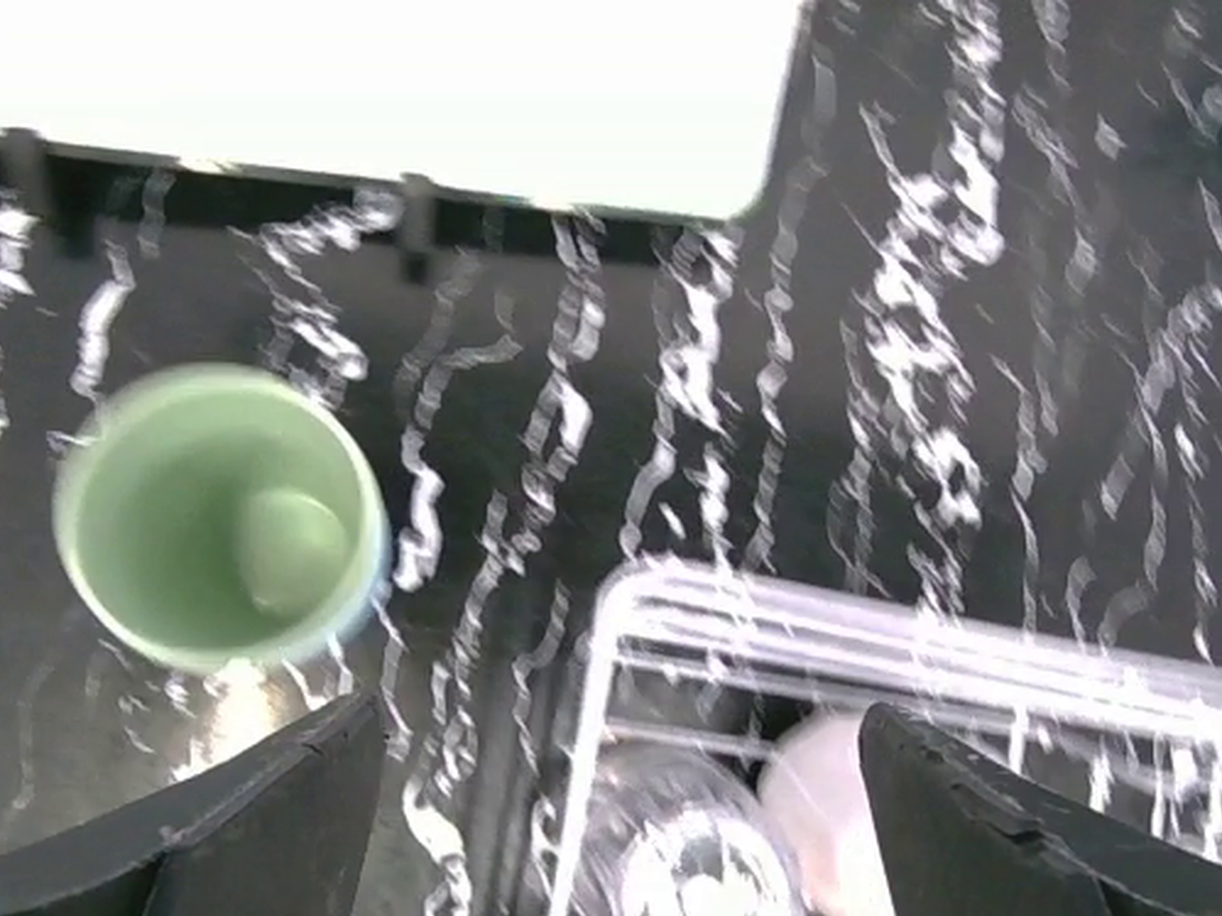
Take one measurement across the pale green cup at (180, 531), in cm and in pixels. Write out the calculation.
True size ~ 7.8 cm
Edges: (67, 569), (369, 469)
Size in pixels = sqrt((369 - 67)**2 + (569 - 469)**2) = 318 px
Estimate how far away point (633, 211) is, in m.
0.408
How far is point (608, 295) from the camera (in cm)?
43.1
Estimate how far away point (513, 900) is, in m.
0.404
